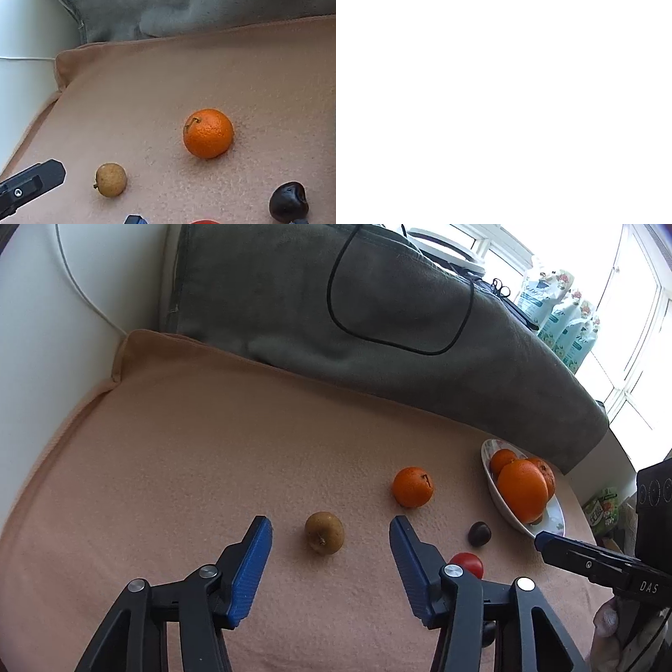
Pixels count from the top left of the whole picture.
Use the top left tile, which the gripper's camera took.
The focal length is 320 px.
Would the mandarin at [208, 133] make it through a 2 cm-wide passage?
Answer:
no
